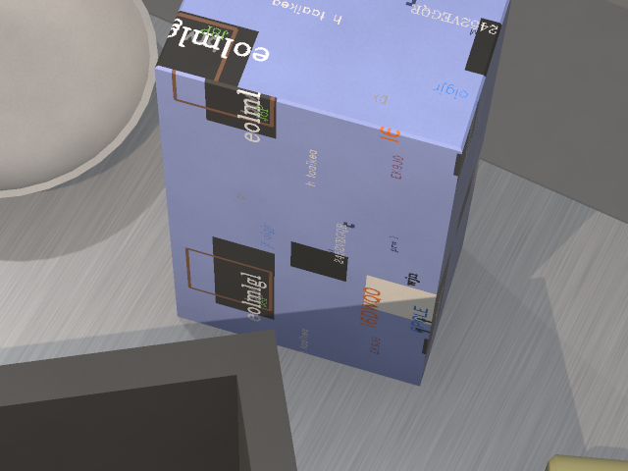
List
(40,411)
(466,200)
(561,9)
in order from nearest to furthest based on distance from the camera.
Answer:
(40,411)
(466,200)
(561,9)

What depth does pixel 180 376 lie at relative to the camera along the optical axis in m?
0.48

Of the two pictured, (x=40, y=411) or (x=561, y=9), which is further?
(x=561, y=9)

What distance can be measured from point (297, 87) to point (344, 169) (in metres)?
0.03

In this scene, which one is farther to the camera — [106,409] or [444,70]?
[444,70]

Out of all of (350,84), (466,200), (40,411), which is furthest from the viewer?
(466,200)

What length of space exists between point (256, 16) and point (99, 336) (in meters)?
0.17

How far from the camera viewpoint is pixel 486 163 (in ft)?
2.33

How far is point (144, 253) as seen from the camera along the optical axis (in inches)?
27.08

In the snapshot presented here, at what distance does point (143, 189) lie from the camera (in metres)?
0.70

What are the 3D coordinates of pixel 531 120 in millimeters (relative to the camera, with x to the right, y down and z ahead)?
(185, -98, 1591)

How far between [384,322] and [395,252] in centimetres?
5.0

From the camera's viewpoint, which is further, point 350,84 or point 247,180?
point 247,180

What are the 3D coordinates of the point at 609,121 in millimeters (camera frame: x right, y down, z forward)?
(252, -98, 1592)

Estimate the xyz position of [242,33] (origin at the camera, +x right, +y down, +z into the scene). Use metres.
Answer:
(-0.021, -0.058, 0.539)

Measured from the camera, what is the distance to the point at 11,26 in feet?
2.40

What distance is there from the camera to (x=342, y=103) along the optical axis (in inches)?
20.79

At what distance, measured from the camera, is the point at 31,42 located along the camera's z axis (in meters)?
0.73

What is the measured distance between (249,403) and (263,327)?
18.5 cm

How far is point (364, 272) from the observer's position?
60.2cm

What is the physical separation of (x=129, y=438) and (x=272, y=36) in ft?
0.40

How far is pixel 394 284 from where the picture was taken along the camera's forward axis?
60.3 centimetres
